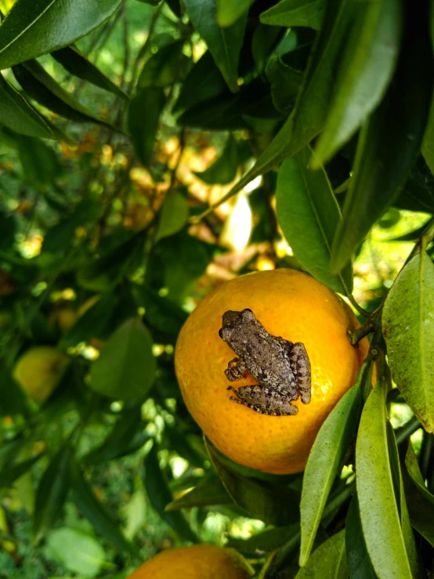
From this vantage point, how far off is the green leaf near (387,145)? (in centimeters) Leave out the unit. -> 21.8
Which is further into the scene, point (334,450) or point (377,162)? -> point (334,450)
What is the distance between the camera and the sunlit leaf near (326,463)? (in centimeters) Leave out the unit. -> 27.1
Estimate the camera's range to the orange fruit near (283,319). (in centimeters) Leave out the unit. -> 29.8
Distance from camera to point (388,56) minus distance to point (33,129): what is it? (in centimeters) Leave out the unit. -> -10.6
